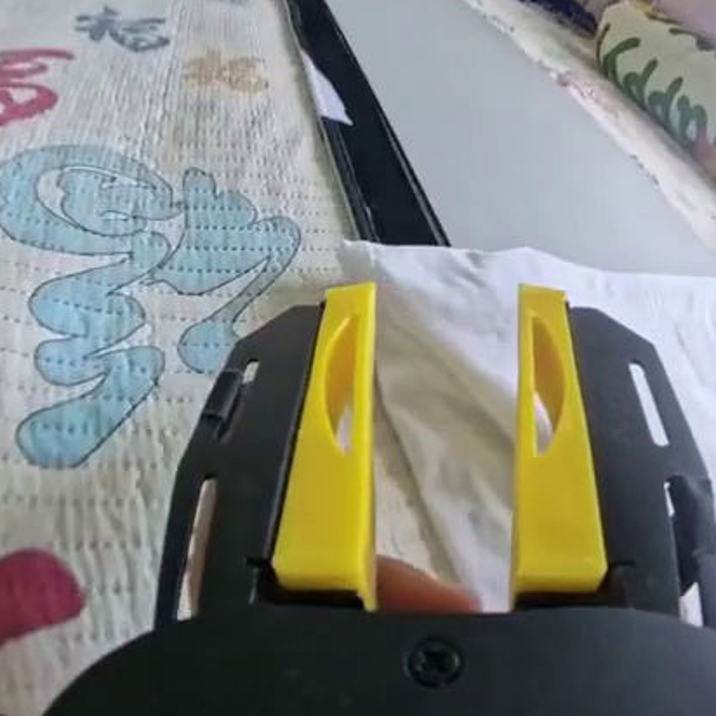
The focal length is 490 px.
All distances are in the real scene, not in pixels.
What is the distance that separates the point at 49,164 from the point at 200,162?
13.8cm

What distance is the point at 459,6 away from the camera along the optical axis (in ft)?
4.339

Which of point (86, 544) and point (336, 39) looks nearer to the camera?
point (86, 544)

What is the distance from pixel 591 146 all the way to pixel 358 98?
57.9 centimetres

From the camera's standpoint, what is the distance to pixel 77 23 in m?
0.485

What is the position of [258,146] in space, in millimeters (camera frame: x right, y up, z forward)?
(-107, 208, 460)

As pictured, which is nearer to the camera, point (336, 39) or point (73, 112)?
point (73, 112)

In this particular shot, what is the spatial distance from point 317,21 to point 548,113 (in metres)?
0.523

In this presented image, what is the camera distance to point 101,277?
322mm

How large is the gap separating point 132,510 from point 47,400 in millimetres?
81

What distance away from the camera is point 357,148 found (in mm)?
509

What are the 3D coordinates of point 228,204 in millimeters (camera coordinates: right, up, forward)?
(-115, 129, 405)

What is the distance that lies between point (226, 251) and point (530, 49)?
1.556 metres

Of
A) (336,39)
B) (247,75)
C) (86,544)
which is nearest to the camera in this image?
(86,544)

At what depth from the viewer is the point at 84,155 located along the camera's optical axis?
1.227 feet

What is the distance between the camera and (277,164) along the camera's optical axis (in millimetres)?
455

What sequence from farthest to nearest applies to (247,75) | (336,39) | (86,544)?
(336,39)
(247,75)
(86,544)

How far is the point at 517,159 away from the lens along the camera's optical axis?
65.8cm

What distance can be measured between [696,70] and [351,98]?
6.132 feet

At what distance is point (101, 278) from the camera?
32.2cm

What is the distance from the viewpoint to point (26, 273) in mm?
295

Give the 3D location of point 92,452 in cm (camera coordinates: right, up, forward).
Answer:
(-15.0, -5.6, 25.8)

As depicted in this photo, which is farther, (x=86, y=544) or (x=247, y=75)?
(x=247, y=75)
